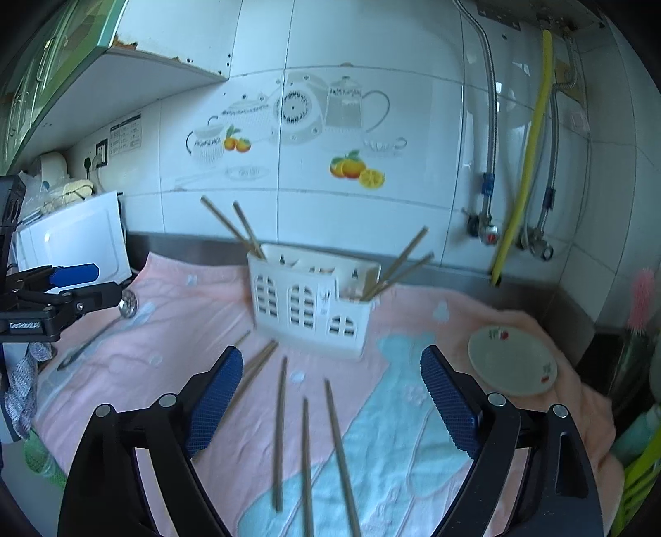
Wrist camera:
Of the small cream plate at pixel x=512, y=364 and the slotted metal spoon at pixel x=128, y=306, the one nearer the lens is the small cream plate.
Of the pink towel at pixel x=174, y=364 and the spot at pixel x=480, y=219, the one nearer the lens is the pink towel at pixel x=174, y=364.
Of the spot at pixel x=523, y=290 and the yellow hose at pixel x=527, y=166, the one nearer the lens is the yellow hose at pixel x=527, y=166.
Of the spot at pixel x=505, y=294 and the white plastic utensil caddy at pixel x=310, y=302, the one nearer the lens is the white plastic utensil caddy at pixel x=310, y=302.
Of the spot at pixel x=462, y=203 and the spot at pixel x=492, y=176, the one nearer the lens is the spot at pixel x=492, y=176.
